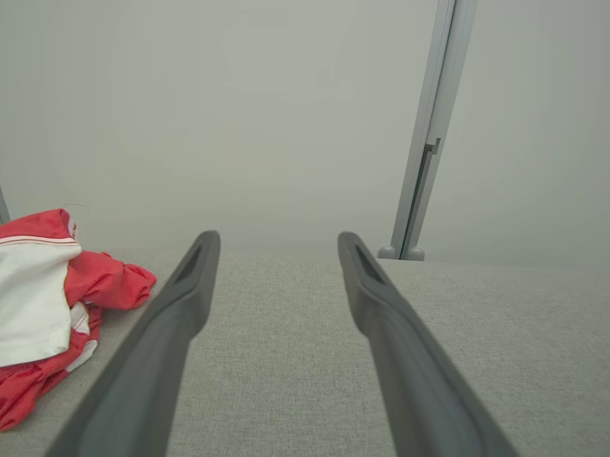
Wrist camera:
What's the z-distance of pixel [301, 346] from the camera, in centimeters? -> About 28.6cm from the camera.
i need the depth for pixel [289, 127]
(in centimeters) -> Somewhere near 63.7cm.
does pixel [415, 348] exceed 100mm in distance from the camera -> No
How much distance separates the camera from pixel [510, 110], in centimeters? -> Depth: 62.4cm.
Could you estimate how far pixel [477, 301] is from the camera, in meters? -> Roughly 0.370m.
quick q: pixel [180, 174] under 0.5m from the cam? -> No
